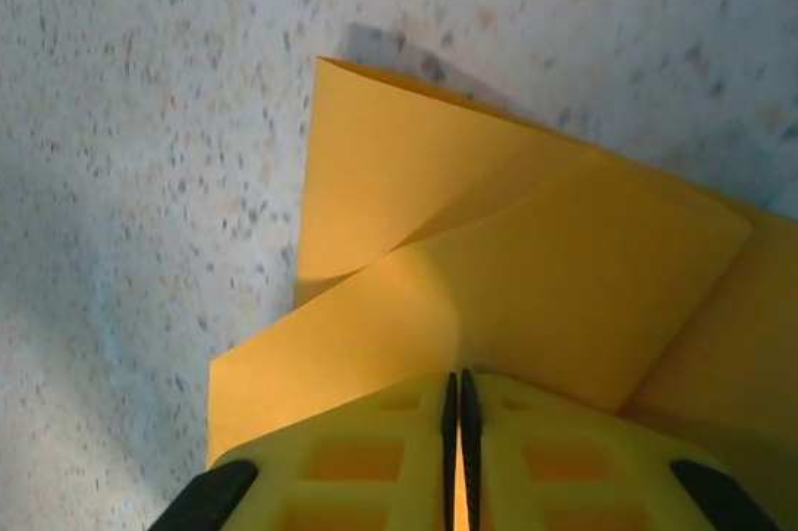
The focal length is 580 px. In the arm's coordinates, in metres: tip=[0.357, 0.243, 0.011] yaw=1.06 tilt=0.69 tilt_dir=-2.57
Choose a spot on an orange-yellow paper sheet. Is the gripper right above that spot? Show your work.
Orange-yellow paper sheet: pixel (477, 239)
Spot straight below the gripper: (469, 394)
Gap right in the picture ≈ 0.003 m
Gap up in the picture ≈ 0.027 m
Picture right, in the arm's axes = (cos(yaw), sin(yaw)) = (cos(1.06), sin(1.06)) = (0.489, 0.872)
Picture up, in the arm's axes = (-sin(yaw), cos(yaw)) = (-0.872, 0.489)
Move = gap right * picture right + gap up * picture up = 0.003 * (0.489, 0.872) + 0.027 * (-0.872, 0.489) = (-0.022, 0.016) m
Goal = tip + move = (0.357, 0.243) + (-0.022, 0.016) = (0.335, 0.259) m
Length of the move = sqrt((-0.022)^2 + 0.016^2) = 0.027 m
Lined up (within 0.02 m)? 0.027 >= 0.02, so no
